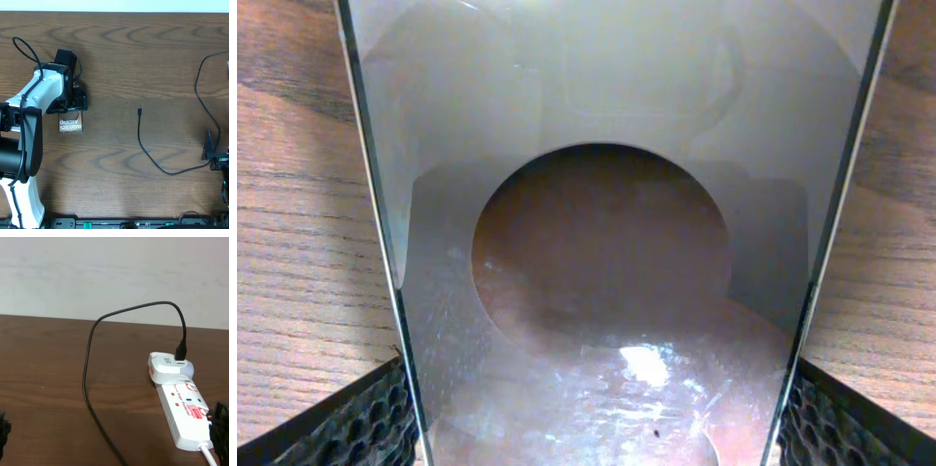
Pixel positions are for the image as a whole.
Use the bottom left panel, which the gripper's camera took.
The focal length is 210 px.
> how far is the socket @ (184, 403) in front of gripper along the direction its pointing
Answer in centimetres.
About 17.2 cm.
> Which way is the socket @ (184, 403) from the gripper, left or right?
Right.
